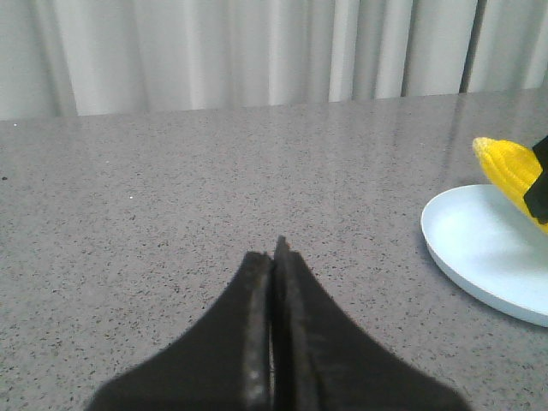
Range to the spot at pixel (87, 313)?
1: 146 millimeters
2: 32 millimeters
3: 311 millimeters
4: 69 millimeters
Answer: 3: 311 millimeters
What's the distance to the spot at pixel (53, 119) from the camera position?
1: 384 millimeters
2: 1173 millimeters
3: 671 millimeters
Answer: 3: 671 millimeters
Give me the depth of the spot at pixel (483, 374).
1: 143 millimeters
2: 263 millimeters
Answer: 2: 263 millimeters
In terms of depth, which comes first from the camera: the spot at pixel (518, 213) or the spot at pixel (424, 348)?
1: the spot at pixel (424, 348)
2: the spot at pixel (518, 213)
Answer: 1: the spot at pixel (424, 348)
